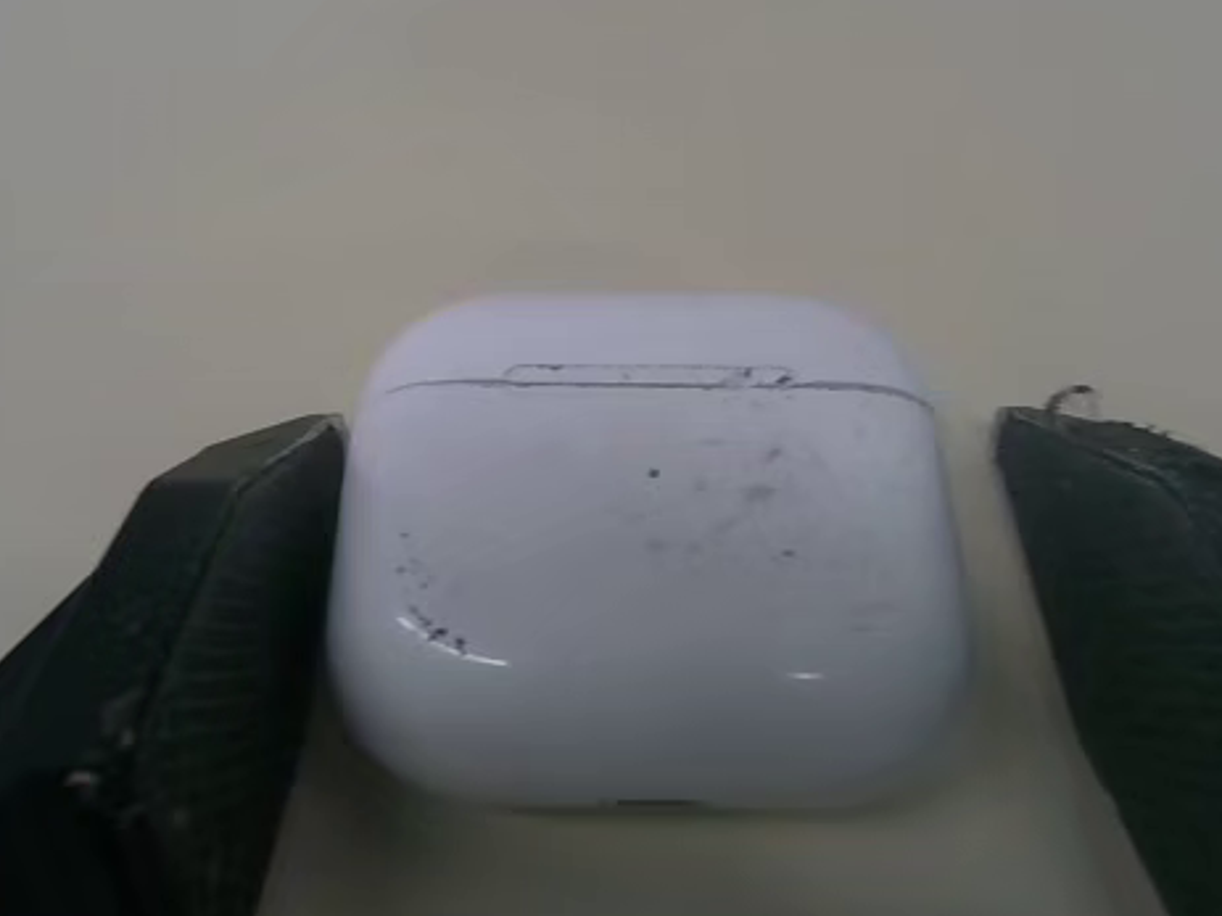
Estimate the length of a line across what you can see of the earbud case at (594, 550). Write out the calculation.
Actual size ≈ 4.9 cm
Endpoints: (339, 550), (956, 550)
Apparent size = 956 - 339 = 617 px
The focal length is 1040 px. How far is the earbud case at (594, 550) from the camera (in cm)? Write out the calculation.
Depth = focal length * actual size / apparent size = 1040 * 4.9 / 617 = 8.3 cm
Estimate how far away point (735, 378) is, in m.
0.088
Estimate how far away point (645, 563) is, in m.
0.078
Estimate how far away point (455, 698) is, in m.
0.075
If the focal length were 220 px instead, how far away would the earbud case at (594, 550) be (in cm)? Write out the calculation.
Depth = focal length * actual size / apparent size = 220 * 4.9 / 617 = 1.7 cm
